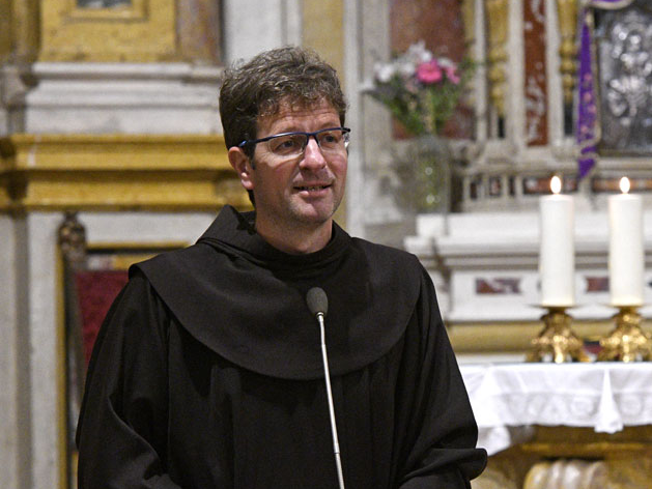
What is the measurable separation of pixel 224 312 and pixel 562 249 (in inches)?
134

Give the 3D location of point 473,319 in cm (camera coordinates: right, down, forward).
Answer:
(62, 31, 1347)

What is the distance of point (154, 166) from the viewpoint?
12776mm

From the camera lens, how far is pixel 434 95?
555 inches

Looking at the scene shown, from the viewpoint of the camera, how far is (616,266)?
878cm

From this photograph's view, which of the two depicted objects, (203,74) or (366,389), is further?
(203,74)

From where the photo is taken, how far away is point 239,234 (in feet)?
18.7

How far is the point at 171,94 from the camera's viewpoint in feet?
43.0

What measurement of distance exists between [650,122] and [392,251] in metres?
8.88

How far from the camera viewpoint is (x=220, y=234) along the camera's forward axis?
5741mm

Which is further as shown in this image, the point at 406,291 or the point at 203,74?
the point at 203,74

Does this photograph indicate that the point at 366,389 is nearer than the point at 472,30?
Yes

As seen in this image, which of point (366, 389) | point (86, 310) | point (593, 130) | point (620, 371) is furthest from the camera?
point (593, 130)

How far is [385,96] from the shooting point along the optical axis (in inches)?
561

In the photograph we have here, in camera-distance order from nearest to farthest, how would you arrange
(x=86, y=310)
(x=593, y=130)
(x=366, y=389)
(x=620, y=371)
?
(x=366, y=389) → (x=620, y=371) → (x=86, y=310) → (x=593, y=130)

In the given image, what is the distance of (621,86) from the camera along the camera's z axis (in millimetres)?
14649

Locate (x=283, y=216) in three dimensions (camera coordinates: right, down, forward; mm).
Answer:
(-72, -48, 5451)

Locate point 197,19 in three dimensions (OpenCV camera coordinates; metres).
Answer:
(-0.54, -0.95, 13.60)

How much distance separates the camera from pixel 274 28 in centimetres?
1449

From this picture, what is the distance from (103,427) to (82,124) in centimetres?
766

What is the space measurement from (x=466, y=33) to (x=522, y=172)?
2.70 ft

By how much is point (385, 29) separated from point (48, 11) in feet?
7.82

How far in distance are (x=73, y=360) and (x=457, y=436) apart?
696 centimetres
